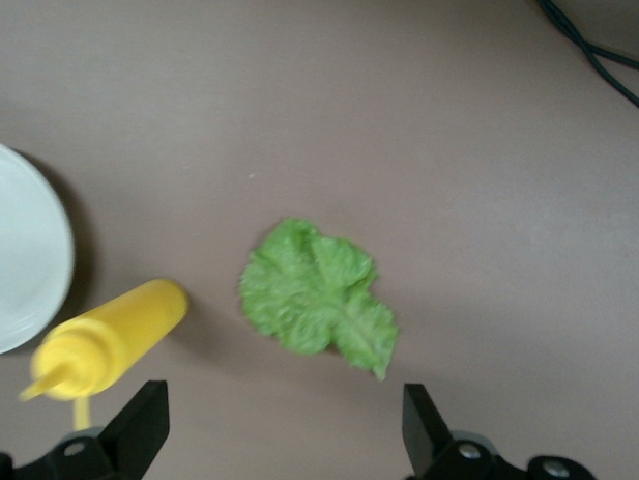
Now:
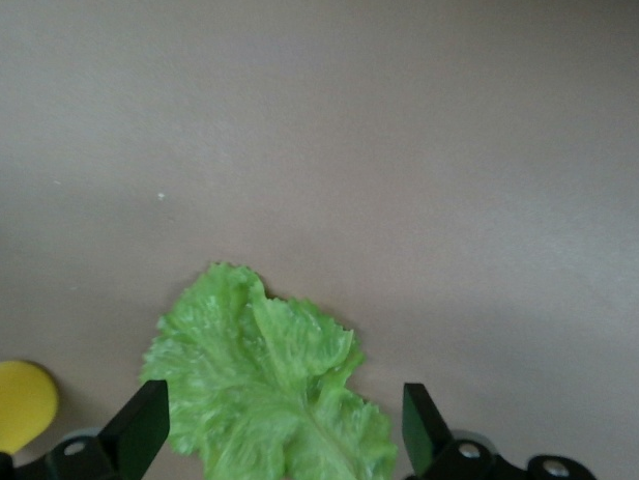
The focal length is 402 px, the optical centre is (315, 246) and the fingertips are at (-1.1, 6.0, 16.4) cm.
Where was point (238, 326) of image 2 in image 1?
[301, 256]
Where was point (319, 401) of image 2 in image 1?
[350, 301]
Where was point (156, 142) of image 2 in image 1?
[248, 142]
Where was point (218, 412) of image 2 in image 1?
[287, 309]
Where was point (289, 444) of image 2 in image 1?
[333, 325]
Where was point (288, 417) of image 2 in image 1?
[332, 310]
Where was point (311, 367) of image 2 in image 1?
[345, 280]
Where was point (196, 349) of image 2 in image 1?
[274, 271]
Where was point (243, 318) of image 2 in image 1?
[304, 251]
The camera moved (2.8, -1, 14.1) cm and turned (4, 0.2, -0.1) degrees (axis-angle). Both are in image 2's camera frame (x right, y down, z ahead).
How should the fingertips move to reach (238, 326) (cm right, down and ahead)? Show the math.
Same point in image 1: (301, 256)
Lens distortion: small
Corrected for the turn = (301, 256) rotated by (-4, -0.2, 0.1) degrees = (299, 284)
Shift in x = 299 - 238 = 61 px
Pixels from centre = 299 - 315 = -16 px
Depth = (focal length * move right - pixels from centre * move ahead) / shift = (402 * 2.8 - (-16) * 14.1) / 61 = (1125.6 - (-225.6)) / 61 = 1351.2 / 61 = 22.2 cm
Right of the camera = (x - centre x) * depth / focal length = (238 - 315) * 22.2 / 402 = -4.3 cm
Down from the camera = (y - centre y) * depth / focal length = (326 - 246) * 22.2 / 402 = 4.4 cm
From the fingertips = (right, down, depth) - fingertips = (-4.3, 4.4, 22.2) - (-1.1, 6.0, 16.4) = (-3.2, -1.6, 5.8) cm
Would closing now pinch that exact spot? no
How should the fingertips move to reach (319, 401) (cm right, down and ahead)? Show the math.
Same point in image 1: (350, 301)
Lens distortion: small
Corrected for the turn = (350, 301) rotated by (-4, -0.2, 0.1) degrees = (349, 330)
Shift in y = 330 - 401 = -71 px
Pixels from centre = 330 - 246 = 84 px
Depth = (focal length * move down - pixels from centre * move ahead) / shift = (402 * (-1) - 84 * 14.1) / (-71) = (-402 - 1184.4) / (-71) = -1586.4 / (-71) = 22.3 cm
Right of the camera = (x - centre x) * depth / focal length = (319 - 315) * 22.3 / 402 = 0.2 cm
Down from the camera = (y - centre y) * depth / focal length = (401 - 246) * 22.3 / 402 = 8.6 cm
From the fingertips = (right, down, depth) - fingertips = (0.2, 8.6, 22.3) - (-1.1, 6.0, 16.4) = (1.3, 2.6, 5.9) cm
Would closing now pinch that exact spot? no
